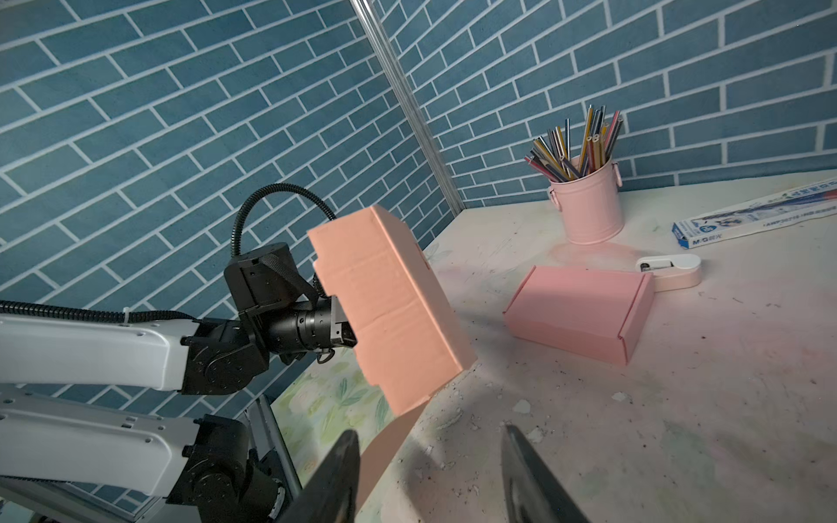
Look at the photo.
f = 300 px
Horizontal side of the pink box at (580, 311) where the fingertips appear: left
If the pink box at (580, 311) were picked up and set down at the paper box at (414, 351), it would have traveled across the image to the left.
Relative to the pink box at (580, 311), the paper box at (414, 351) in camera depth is closer.
